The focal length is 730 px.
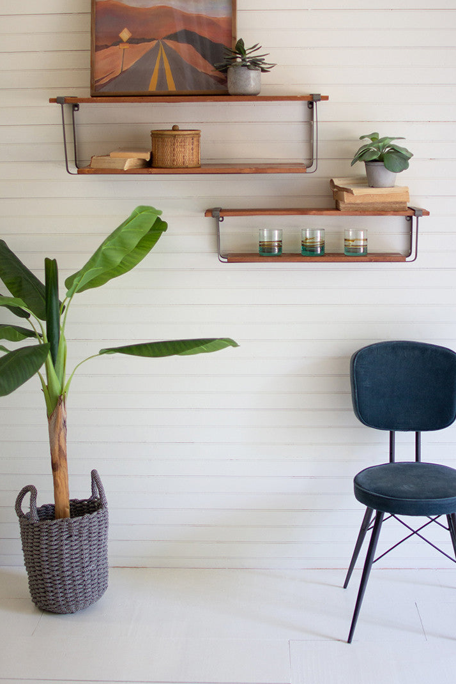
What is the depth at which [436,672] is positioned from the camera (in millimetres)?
2379

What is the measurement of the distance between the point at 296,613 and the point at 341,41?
83.3 inches

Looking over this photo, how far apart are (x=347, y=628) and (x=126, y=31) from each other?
2.29 m

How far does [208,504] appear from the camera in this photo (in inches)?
119

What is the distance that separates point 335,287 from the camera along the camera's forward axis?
2860mm

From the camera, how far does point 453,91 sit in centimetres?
270

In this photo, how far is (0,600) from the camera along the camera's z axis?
9.29 feet

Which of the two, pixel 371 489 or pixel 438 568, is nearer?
pixel 371 489

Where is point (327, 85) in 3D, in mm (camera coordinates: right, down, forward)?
(371, -957, 2708)

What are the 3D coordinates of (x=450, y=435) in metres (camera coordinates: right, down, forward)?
(0.89, 0.38, 2.94)

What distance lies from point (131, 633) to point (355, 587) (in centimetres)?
89

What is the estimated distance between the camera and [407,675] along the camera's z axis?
2369mm

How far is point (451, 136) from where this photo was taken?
8.97ft

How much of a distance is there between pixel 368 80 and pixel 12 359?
1.64m

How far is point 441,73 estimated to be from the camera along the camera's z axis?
2692 mm

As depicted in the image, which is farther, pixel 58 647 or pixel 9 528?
pixel 9 528

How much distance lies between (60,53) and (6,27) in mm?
226

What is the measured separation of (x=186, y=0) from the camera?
103 inches

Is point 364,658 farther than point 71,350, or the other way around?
point 71,350

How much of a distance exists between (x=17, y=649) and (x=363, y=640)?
1.19 m

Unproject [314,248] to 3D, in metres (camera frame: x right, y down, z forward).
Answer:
(0.32, -0.35, 2.68)
